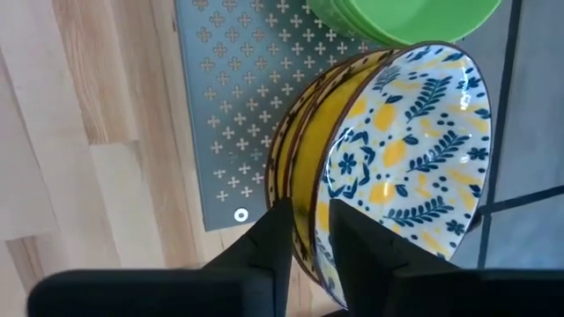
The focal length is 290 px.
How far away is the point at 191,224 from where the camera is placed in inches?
12.75

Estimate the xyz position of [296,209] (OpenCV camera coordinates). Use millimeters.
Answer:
(6, 19, 114)

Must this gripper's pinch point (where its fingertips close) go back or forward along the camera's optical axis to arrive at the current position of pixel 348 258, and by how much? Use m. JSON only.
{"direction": "back", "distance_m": 0.027}

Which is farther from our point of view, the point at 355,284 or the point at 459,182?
the point at 459,182

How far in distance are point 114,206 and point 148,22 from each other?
0.185m

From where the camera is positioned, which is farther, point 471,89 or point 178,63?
point 178,63

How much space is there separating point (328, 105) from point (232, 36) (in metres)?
0.088

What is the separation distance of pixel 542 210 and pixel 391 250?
2464 millimetres

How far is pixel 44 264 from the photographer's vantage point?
0.283 meters

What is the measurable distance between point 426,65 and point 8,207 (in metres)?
0.358

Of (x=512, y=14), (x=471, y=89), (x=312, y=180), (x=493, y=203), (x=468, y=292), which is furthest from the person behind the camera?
(x=493, y=203)

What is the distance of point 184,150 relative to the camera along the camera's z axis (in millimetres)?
303

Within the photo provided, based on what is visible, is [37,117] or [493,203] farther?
[493,203]

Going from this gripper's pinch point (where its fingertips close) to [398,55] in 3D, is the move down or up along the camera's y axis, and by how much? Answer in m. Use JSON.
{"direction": "up", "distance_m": 0.064}

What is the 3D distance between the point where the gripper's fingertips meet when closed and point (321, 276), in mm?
27

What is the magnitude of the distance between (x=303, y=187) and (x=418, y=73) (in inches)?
3.42

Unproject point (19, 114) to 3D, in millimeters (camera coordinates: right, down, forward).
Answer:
(-232, -43, 249)

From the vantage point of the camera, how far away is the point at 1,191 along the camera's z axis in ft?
0.846

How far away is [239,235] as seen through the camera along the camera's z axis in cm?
34.7

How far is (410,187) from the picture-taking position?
177 millimetres

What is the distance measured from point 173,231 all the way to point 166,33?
0.207 metres

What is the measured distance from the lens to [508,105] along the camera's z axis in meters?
1.487

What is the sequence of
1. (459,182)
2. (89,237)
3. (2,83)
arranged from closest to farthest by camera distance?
(459,182) → (2,83) → (89,237)

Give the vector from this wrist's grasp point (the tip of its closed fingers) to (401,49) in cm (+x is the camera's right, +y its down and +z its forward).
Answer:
(4.0, -6.6, 1.0)

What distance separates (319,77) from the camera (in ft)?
0.426

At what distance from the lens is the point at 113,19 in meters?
0.256

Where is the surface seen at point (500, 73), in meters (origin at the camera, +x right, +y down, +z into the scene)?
(1.100, -0.448, 1.420)
